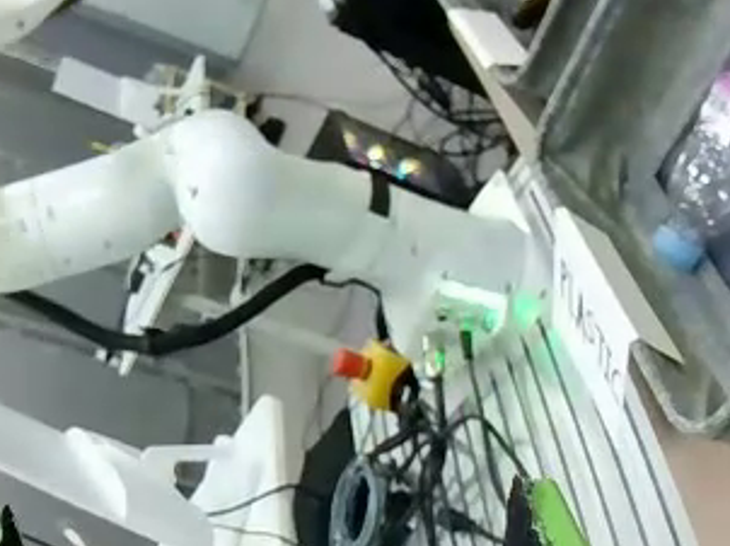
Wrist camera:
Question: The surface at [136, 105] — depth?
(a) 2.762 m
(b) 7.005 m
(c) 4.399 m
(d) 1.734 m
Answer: (a) 2.762 m

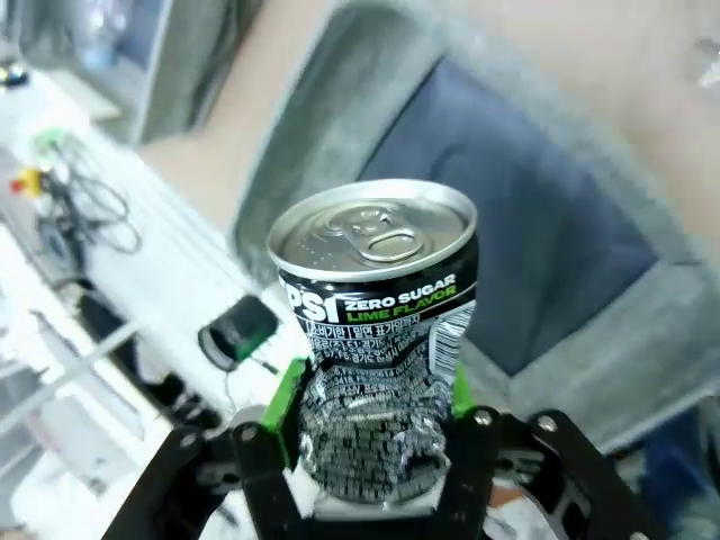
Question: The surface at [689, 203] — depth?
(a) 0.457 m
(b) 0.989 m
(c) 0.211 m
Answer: (c) 0.211 m

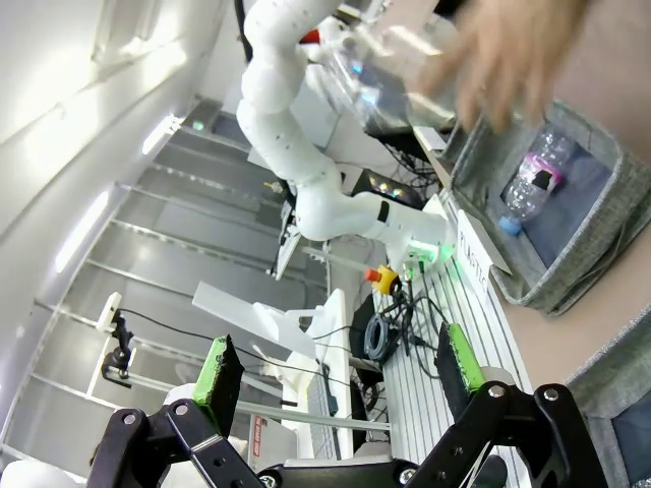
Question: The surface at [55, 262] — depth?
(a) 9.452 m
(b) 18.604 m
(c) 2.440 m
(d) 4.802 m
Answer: (c) 2.440 m

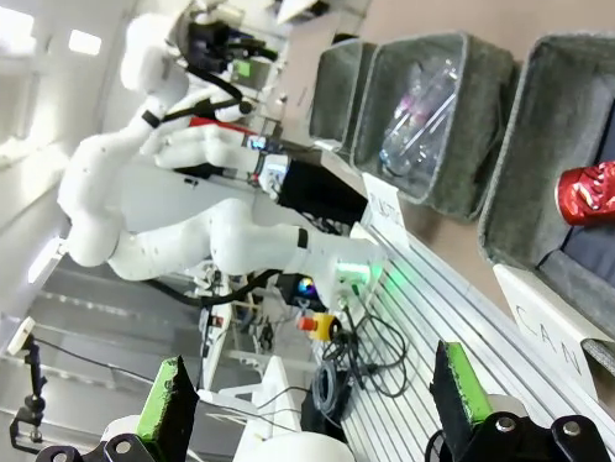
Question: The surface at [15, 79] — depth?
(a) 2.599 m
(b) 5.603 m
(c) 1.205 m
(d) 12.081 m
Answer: (a) 2.599 m

